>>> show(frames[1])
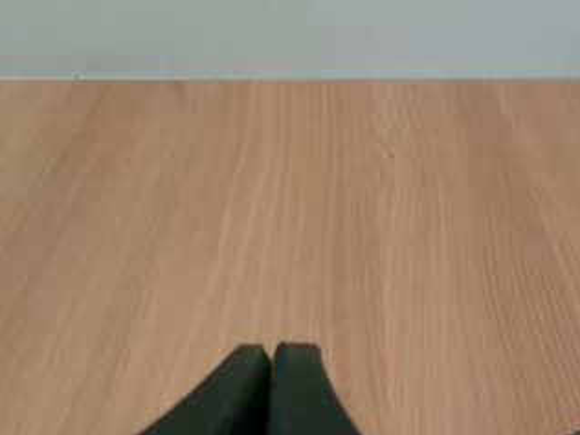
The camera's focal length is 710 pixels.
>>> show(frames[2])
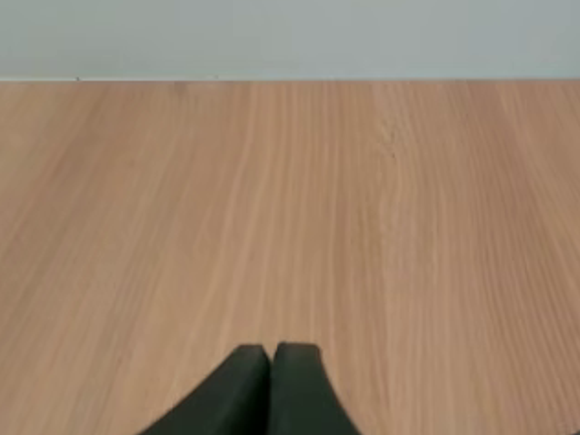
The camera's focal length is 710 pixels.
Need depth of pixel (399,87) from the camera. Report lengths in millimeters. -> About 474 mm from the camera.
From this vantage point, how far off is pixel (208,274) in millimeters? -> It's about 334 mm away.
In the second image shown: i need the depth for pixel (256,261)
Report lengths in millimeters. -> About 339 mm from the camera.
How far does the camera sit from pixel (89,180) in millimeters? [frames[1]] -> It's roughly 399 mm from the lens.
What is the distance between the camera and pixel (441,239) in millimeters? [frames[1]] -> Roughly 346 mm.
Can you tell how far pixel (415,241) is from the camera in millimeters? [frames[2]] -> I'd estimate 345 mm.
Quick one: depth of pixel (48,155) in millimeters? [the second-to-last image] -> 422 mm, roughly.
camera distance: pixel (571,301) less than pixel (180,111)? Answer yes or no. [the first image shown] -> yes
